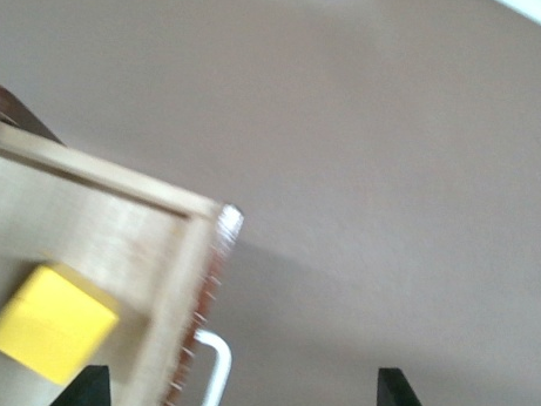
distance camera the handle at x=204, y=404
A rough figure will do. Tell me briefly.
The estimated depth of the handle at x=204, y=404 from the camera is 43 centimeters.
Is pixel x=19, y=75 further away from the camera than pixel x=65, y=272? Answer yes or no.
yes
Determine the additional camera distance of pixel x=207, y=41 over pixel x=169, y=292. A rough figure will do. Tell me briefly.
The depth gap between pixel x=169, y=292 and the farther pixel x=207, y=41 is 17 centimeters.
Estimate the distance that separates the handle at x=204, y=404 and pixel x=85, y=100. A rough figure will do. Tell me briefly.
Straight-line distance, the handle at x=204, y=404 to pixel x=85, y=100: 31 centimeters.
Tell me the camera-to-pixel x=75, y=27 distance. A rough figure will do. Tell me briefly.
The range from the camera to pixel x=75, y=27 is 42 centimeters.
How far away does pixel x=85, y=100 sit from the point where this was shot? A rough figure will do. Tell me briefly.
Measured from the camera, pixel x=85, y=100 is 42 centimeters away.
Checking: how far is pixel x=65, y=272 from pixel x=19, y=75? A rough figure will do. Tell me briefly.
The vector from pixel x=65, y=272 to pixel x=19, y=75 has a length of 23 centimeters.
